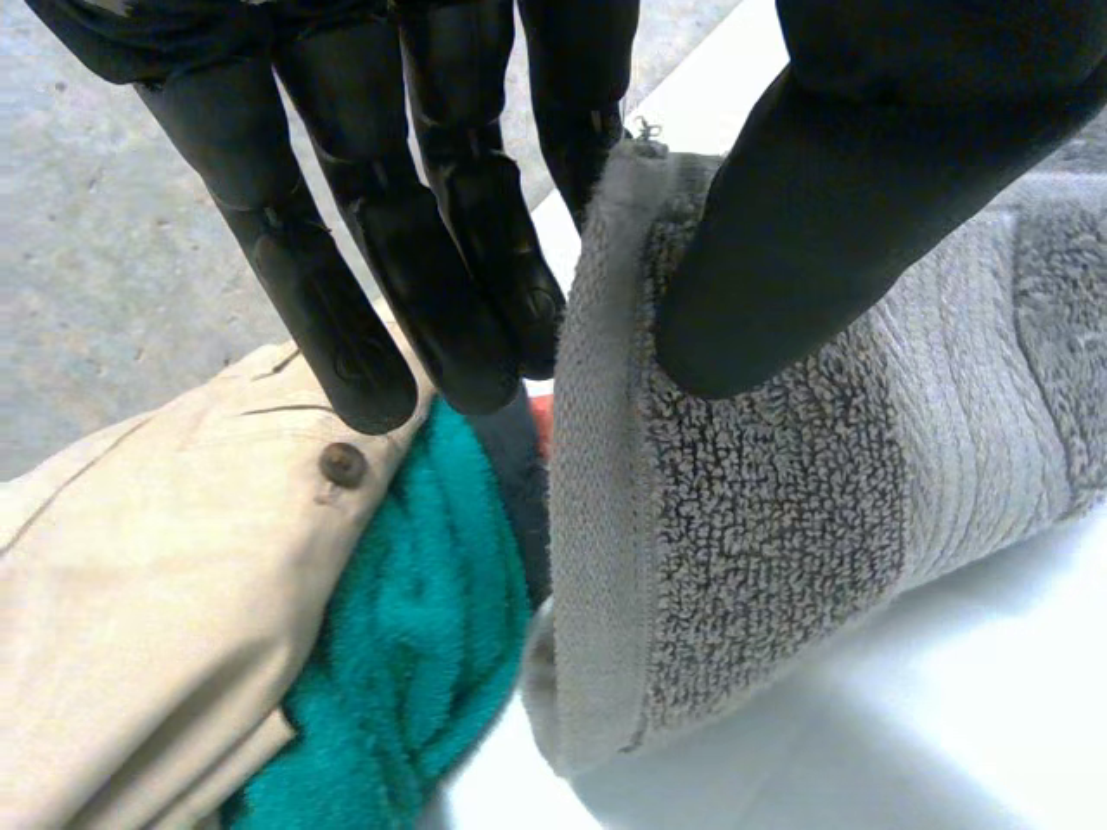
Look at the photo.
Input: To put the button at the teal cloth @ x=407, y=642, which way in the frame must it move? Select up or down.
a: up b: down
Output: b
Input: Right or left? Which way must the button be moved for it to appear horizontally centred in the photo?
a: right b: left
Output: a
